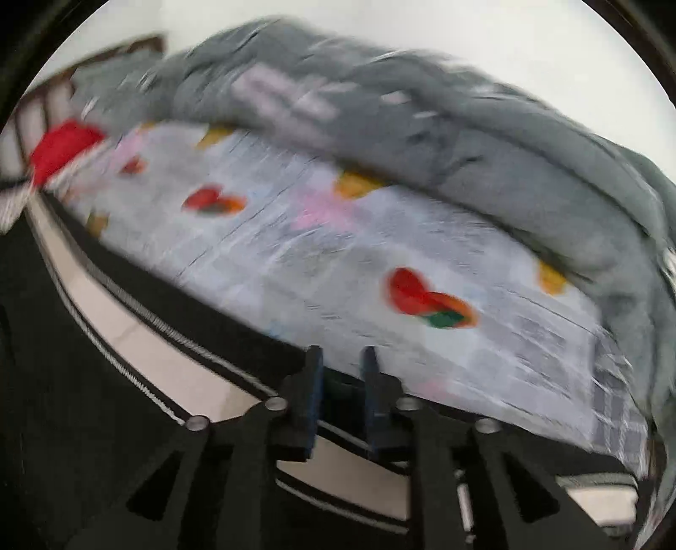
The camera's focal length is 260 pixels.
- the surface at [253, 303] depth value: 17.3 centimetres
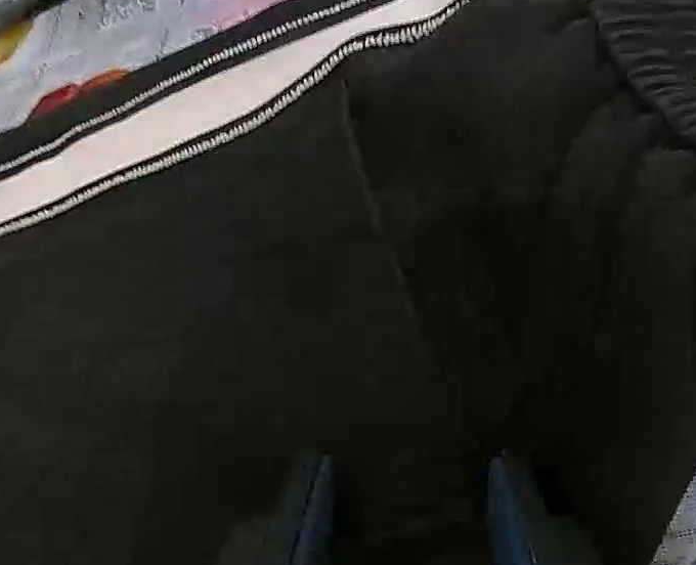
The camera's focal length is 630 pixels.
- the surface at [390, 539] depth value: 11.4 centimetres
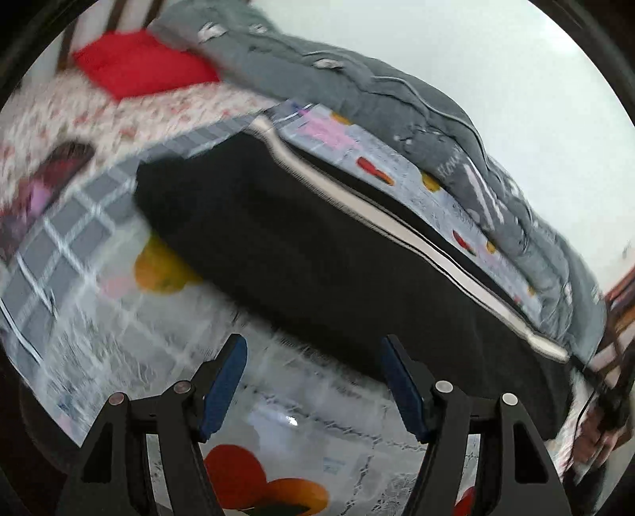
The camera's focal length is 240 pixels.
- the surface at [356, 236] depth value: 21.5 centimetres
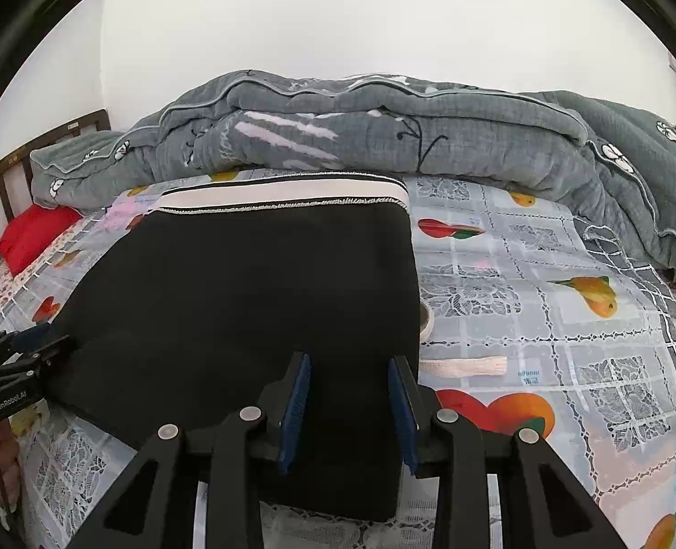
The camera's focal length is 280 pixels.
- the surface at [491, 138] depth value: 30.3 centimetres
